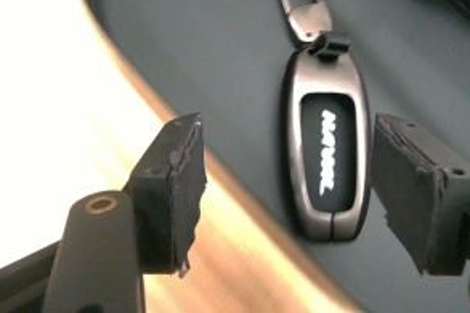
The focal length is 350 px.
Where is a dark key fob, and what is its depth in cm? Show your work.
Location: (324, 98)
Opposite edges: (320, 36), (334, 239)
Size in the image = sqrt((334 - 320)^2 + (239 - 36)^2) = 203 px
True size: about 9.1 cm
Depth = focal length * true size / size in the image = 350 * 9.1 / 203 = 15.7 cm
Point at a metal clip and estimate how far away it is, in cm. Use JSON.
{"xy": [308, 18], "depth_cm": 18.1}
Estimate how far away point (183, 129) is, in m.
0.089
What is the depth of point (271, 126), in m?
0.169
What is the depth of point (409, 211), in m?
0.078
